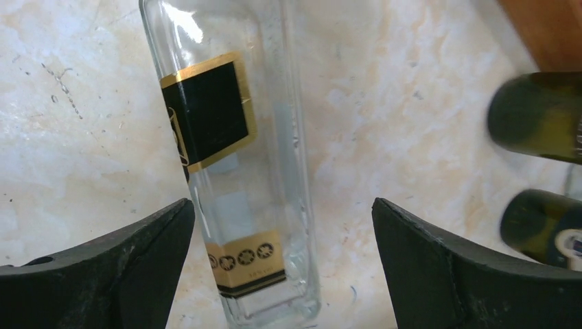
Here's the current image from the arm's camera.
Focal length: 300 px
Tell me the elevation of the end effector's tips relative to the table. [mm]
70 millimetres.
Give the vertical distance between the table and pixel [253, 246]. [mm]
64 millimetres.
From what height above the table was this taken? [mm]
201 millimetres.
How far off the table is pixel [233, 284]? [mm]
64 millimetres.
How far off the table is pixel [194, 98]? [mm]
67 millimetres.
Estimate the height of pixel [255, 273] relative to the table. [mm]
64 millimetres.
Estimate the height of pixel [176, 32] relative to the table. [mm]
63 millimetres.
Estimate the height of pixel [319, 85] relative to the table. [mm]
0 millimetres.
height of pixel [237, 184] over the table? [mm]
64 millimetres.
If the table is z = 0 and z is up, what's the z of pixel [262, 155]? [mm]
64 millimetres.
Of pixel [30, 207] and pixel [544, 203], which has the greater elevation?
Pixel [544, 203].
